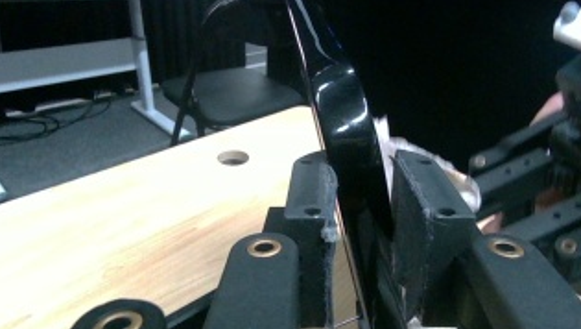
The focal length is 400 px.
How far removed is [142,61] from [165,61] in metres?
0.39

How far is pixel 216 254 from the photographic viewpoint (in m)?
0.45

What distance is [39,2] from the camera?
5.833 ft

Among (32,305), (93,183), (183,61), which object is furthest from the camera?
(183,61)

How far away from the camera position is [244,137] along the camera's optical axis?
68.9 centimetres

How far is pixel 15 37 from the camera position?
177.1 cm

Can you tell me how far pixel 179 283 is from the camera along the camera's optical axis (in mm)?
410

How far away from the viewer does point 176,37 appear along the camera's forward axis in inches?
90.46

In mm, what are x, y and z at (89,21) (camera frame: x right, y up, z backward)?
(-923, 660, -1930)

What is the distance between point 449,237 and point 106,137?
2.01 metres

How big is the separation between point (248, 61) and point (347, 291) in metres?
2.60

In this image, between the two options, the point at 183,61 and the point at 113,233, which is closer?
the point at 113,233

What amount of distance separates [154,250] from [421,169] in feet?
1.36

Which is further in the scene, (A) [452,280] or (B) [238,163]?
(B) [238,163]

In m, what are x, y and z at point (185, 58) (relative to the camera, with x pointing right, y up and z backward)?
(-0.604, 0.616, -2.388)

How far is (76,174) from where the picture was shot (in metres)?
1.61

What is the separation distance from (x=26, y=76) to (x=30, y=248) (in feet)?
5.13

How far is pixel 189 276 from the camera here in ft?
1.37

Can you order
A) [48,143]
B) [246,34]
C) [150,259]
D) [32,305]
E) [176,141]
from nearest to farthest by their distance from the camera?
[32,305]
[150,259]
[246,34]
[176,141]
[48,143]

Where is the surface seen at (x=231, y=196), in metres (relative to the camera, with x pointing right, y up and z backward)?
(-0.078, -0.043, -0.543)

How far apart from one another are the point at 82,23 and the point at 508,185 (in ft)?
6.99

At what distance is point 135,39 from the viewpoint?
6.146 ft

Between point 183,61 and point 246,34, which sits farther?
point 183,61
